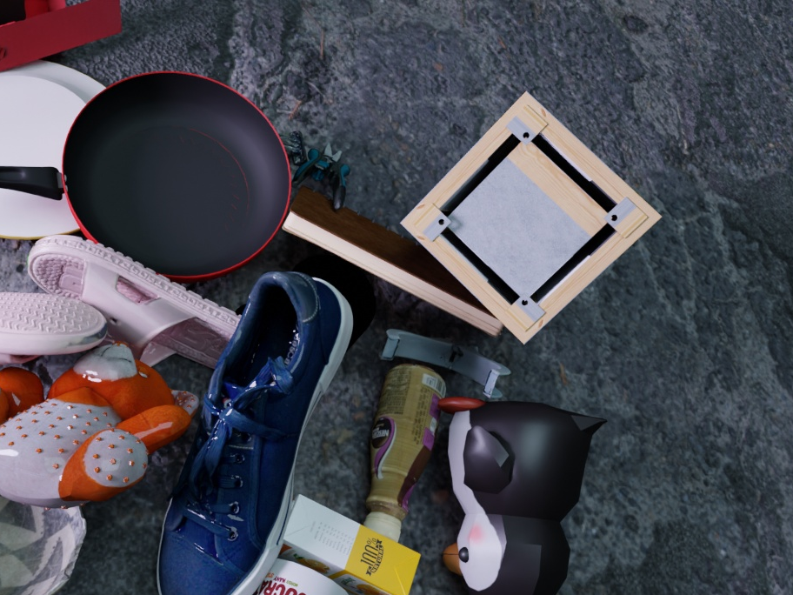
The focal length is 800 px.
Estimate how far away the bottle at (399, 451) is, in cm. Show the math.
Opposite edges: (421, 364), (381, 534)
Real size ~ 16.1 cm
Size in pixels = sqrt((421 - 381)**2 + (534 - 364)**2) = 175 px
Depth = focal length * real size / size in pixels = 800 * 16.1 / 175 = 73.6 cm
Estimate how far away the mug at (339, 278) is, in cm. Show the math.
Opposite edges: (311, 254), (367, 329)
Real size ~ 8.7 cm
Size in pixels = sqrt((367 - 311)**2 + (329 - 254)**2) = 94 px
Depth = focal length * real size / size in pixels = 800 * 8.7 / 94 = 74.0 cm
